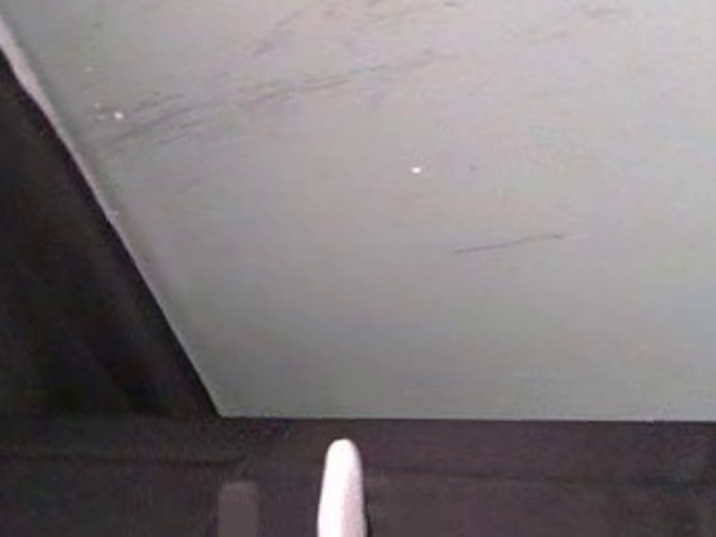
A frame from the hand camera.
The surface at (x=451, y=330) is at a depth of 85.0 centimetres.
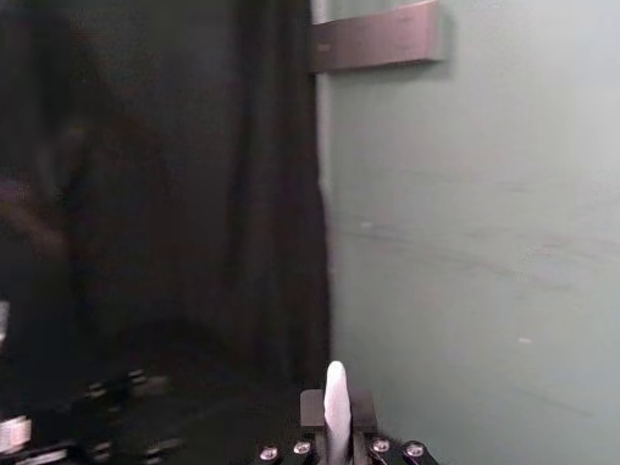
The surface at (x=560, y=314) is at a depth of 71.7 centimetres.
